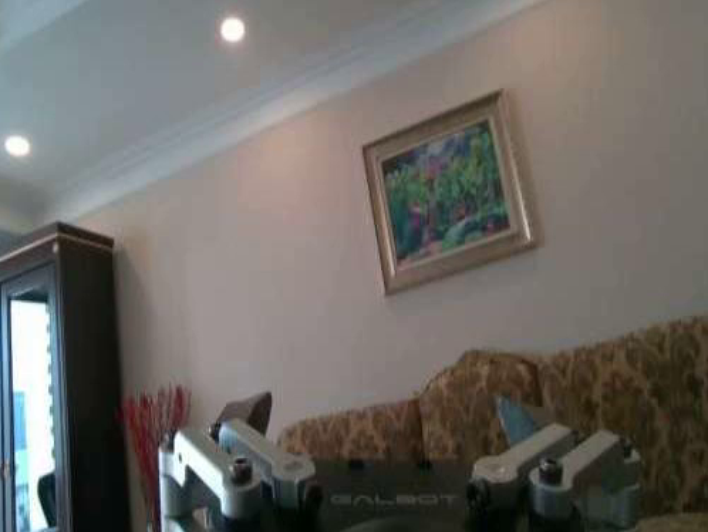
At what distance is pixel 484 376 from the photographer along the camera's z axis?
6.856 ft

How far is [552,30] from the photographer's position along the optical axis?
240.4 centimetres

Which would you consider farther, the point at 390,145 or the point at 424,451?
the point at 390,145

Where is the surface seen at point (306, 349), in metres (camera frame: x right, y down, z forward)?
(-0.270, 0.350, 2.630)

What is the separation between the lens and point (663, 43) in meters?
2.224

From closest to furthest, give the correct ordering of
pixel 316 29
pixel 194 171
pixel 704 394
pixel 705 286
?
pixel 704 394, pixel 705 286, pixel 316 29, pixel 194 171

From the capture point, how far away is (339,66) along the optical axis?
2.743 metres

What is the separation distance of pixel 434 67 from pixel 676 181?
4.176ft

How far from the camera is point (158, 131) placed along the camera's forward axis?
305.6 cm

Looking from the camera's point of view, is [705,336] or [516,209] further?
[516,209]

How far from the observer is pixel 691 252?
6.888 ft

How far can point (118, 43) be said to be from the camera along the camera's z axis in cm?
236.1

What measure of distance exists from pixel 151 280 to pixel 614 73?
2.848 meters

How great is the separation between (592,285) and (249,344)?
1.863 metres

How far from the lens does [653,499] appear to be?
5.576 feet

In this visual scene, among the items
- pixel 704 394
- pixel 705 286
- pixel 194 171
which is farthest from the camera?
pixel 194 171

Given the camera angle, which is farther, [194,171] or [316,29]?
[194,171]

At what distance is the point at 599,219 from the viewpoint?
2242mm

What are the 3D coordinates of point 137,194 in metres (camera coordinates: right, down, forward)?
(-1.487, -0.372, 3.158)

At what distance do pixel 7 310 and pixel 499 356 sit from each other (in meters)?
2.887

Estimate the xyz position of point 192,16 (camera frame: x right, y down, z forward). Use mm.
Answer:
(-818, -950, 2321)

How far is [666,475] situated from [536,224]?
3.279ft

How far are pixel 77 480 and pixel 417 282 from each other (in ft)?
6.729
